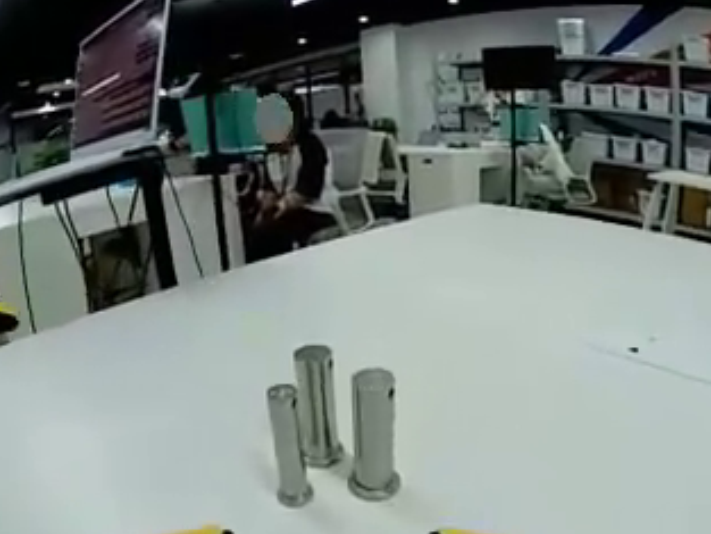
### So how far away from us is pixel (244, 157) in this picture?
1.770m

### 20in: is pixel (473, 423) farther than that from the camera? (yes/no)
no

